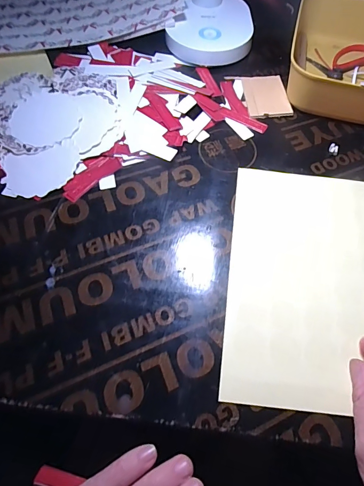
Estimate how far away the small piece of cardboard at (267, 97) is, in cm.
41.3
